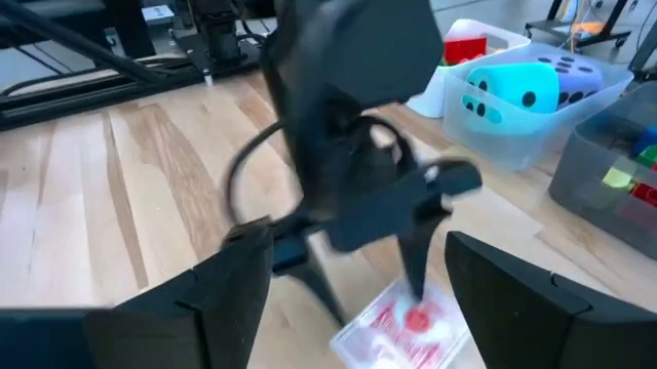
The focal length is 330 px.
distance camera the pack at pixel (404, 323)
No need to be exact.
26 cm
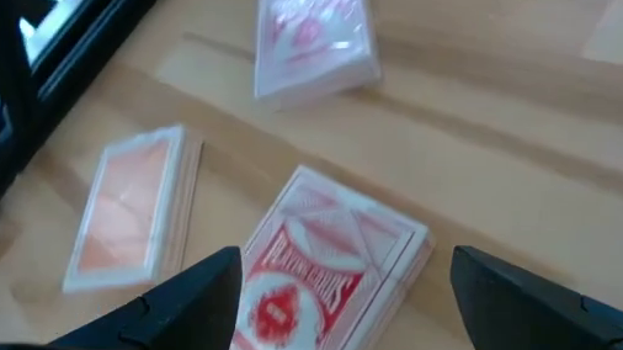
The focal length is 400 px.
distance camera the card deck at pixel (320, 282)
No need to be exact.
15 cm
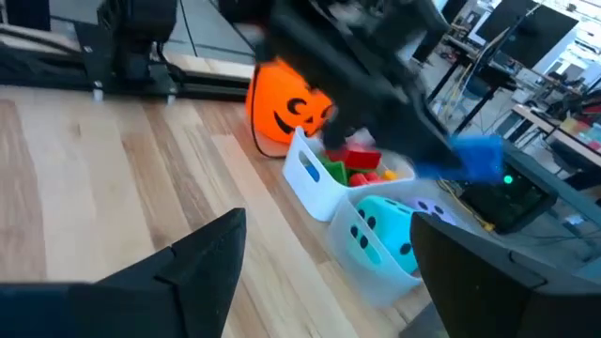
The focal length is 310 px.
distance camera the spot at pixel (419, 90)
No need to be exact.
27 cm
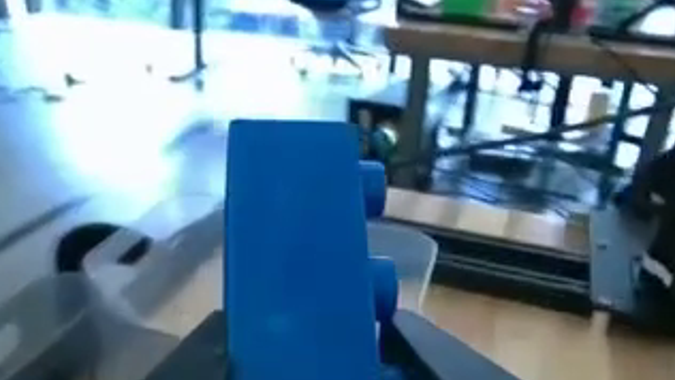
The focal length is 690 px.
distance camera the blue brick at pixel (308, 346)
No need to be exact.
9 cm
